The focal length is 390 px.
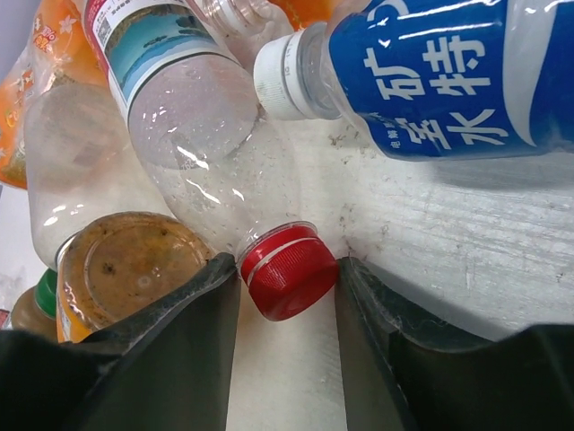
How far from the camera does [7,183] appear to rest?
0.30 meters

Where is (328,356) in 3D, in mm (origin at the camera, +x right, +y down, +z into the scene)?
(16, 56, 153)

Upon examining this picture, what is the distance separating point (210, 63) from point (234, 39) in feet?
0.11

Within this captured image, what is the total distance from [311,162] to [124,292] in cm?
9.4

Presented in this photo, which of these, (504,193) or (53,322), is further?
(53,322)

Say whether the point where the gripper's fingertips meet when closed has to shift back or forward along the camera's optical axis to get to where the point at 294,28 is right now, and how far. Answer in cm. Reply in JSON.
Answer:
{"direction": "forward", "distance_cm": 2.8}

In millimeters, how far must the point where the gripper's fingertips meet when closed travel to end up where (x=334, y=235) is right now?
24

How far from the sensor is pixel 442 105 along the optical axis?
8.5cm

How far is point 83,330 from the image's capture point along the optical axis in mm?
137

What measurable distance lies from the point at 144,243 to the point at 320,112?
0.293 ft

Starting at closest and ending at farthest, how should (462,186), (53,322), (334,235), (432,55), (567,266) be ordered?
(432,55), (567,266), (462,186), (334,235), (53,322)

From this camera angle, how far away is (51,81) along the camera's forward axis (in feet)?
0.85

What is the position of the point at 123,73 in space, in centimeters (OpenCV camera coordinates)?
(-7.1, -6.2, 17.0)

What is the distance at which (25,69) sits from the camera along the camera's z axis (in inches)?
12.28

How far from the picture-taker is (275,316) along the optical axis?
12.7cm

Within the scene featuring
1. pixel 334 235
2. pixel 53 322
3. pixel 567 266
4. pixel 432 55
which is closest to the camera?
pixel 432 55

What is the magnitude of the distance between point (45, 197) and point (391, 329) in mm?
206

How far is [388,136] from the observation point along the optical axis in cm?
10.7

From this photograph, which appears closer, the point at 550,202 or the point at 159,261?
the point at 550,202

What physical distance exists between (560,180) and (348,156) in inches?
3.00

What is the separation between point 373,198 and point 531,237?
5.6 cm

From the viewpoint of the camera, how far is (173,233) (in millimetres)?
169

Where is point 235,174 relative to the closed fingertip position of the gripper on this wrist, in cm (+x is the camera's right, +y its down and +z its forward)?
(-1.9, -3.3, -0.6)

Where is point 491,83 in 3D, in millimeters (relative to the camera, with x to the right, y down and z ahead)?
(40, -26, 75)

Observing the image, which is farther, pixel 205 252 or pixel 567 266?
pixel 205 252

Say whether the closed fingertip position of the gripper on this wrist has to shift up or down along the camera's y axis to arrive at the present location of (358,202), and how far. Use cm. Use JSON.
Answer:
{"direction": "up", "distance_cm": 2.3}

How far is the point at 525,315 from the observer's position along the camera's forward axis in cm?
11.0
